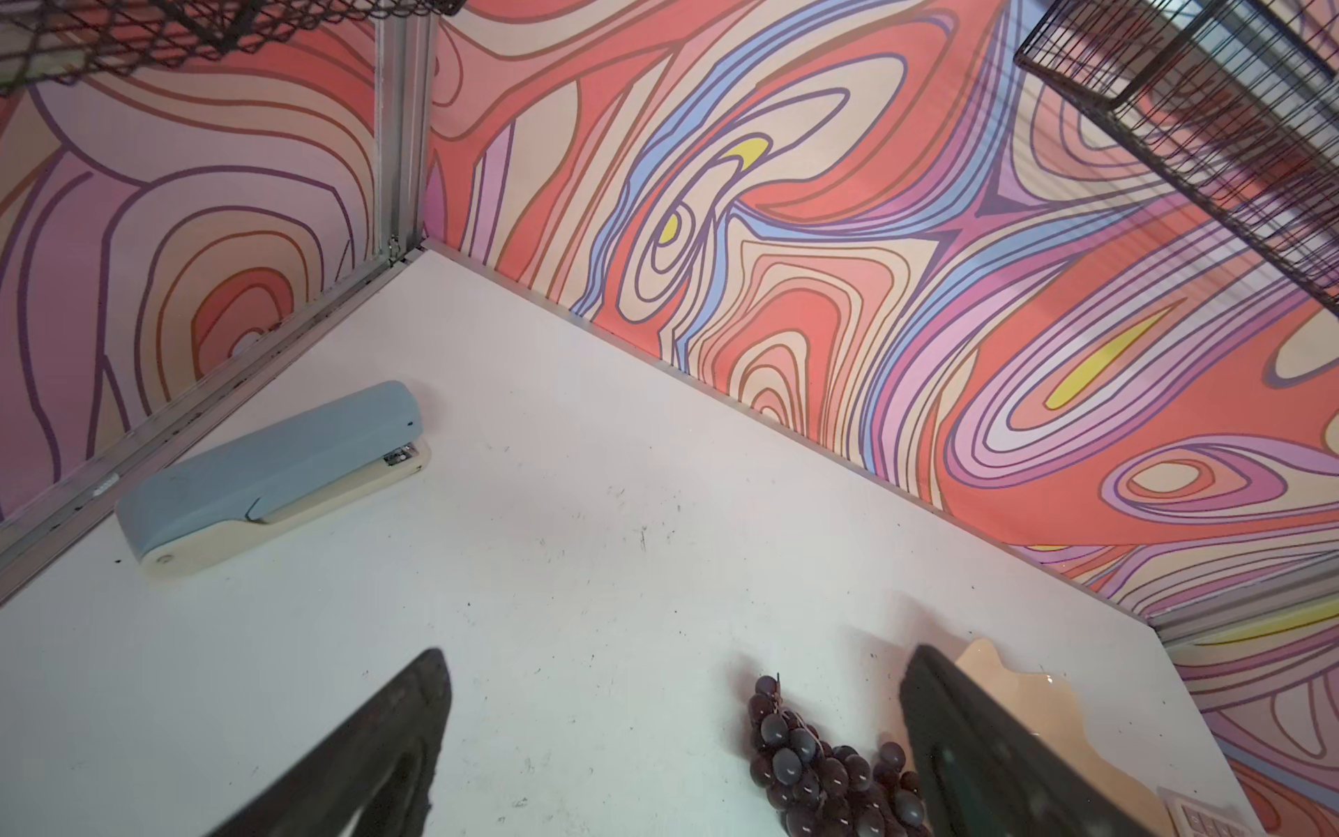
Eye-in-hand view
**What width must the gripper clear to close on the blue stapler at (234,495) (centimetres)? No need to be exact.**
6

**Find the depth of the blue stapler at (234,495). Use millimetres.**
251

